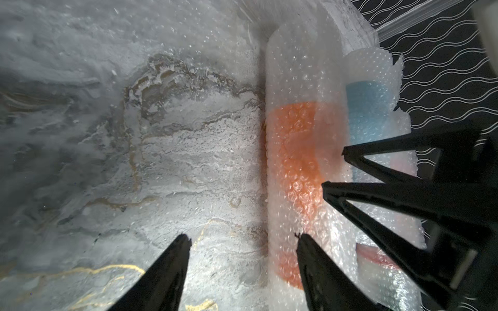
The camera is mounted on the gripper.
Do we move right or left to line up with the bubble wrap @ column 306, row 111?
right
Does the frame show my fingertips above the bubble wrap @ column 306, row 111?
no
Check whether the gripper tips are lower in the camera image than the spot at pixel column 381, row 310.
no
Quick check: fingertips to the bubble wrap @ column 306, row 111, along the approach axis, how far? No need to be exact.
12 cm
